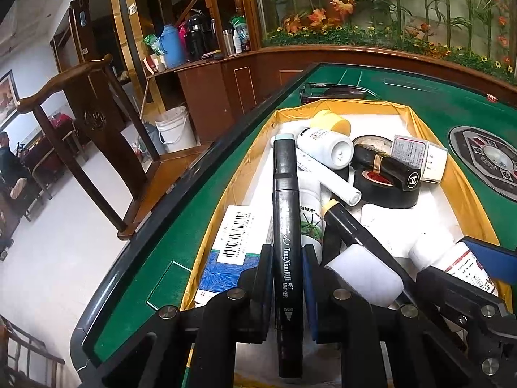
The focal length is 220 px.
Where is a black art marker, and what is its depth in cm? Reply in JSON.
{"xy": [285, 197], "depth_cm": 12.1}
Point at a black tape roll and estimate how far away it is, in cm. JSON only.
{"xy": [383, 193], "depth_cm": 15.2}
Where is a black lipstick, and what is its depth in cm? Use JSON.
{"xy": [387, 166], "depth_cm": 15.7}
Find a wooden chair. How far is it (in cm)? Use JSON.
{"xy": [101, 135], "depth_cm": 47.5}
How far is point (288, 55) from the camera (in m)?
1.152
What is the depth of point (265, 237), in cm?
13.0
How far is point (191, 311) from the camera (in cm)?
7.2
